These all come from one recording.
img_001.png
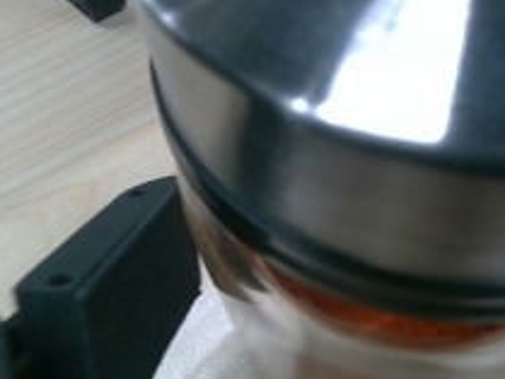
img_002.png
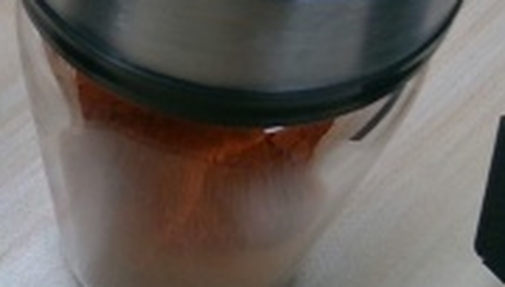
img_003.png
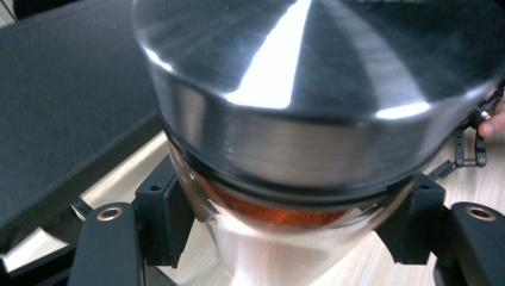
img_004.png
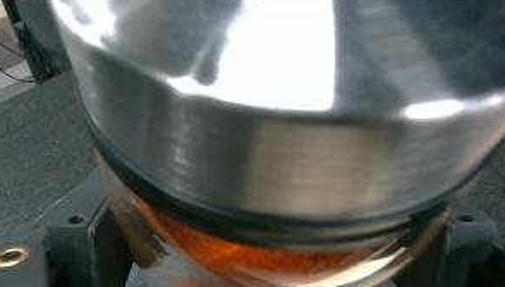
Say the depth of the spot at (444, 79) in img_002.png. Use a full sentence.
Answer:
The distance between the lens and the spot at (444, 79) in img_002.png is 0.241 m.
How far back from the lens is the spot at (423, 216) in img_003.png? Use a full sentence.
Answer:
The range from the camera to the spot at (423, 216) in img_003.png is 0.071 m.
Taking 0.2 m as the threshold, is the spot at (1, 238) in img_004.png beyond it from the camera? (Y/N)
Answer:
N
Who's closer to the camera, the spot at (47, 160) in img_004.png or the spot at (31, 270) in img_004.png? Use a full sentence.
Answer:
Between the spot at (31, 270) in img_004.png and the spot at (47, 160) in img_004.png, the nearer to the camera turns out to be the spot at (31, 270) in img_004.png.
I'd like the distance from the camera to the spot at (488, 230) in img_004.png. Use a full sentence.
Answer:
The range from the camera to the spot at (488, 230) in img_004.png is 0.074 m.
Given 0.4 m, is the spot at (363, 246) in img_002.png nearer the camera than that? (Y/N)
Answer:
Y
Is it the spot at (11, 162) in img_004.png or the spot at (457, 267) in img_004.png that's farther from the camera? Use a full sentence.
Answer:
Of the spot at (11, 162) in img_004.png and the spot at (457, 267) in img_004.png, the camera is farther from the spot at (11, 162) in img_004.png.
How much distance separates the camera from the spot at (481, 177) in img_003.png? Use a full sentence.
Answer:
From the lens, the spot at (481, 177) in img_003.png is about 0.386 m away.
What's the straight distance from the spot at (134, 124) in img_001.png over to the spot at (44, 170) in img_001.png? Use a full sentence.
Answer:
The Euclidean distance from the spot at (134, 124) in img_001.png to the spot at (44, 170) in img_001.png measures 0.032 m.
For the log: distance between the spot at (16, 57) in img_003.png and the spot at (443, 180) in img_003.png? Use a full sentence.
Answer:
The spot at (16, 57) in img_003.png and the spot at (443, 180) in img_003.png are 0.513 m apart.
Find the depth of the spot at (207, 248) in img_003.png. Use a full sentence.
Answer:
The distance from the camera to the spot at (207, 248) in img_003.png is 0.330 m.
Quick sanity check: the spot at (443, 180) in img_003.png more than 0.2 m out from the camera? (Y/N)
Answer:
Y
